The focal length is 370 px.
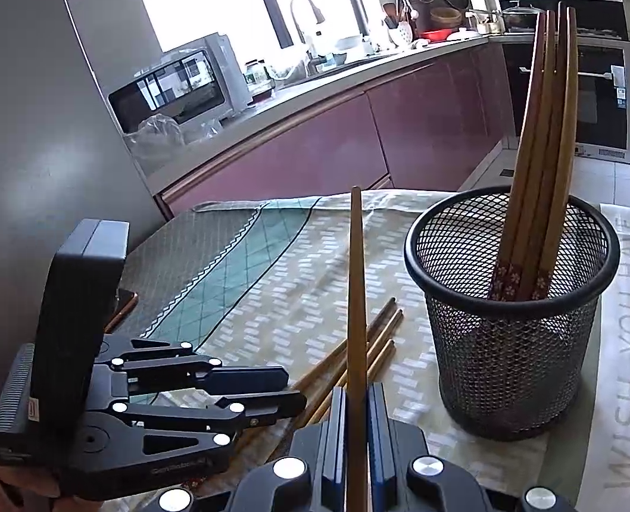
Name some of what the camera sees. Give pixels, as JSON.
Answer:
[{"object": "single chopstick", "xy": [357, 283]}, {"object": "black mesh cup", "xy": [512, 349]}]

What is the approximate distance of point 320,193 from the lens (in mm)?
995

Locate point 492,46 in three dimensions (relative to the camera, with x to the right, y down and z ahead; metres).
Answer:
(1.010, -1.324, 1.769)

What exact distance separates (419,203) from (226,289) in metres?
0.206

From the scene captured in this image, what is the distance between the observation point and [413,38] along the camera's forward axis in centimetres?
201.3

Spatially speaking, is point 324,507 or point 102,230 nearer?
point 324,507

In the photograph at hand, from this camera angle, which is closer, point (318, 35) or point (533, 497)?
point (533, 497)

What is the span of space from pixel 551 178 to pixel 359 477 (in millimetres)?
144

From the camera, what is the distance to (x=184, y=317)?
34.8cm

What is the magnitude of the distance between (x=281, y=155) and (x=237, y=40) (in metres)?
0.996

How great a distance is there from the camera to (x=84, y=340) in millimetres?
114

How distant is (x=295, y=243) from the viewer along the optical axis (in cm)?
38.2

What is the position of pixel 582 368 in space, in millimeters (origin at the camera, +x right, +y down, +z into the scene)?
(150, 59, 158)

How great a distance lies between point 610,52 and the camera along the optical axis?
1.282 m

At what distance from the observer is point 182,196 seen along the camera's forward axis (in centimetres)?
71.1

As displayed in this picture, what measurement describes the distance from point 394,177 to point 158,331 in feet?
3.499

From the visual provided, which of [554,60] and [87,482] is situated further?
[554,60]

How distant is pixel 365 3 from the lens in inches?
76.05
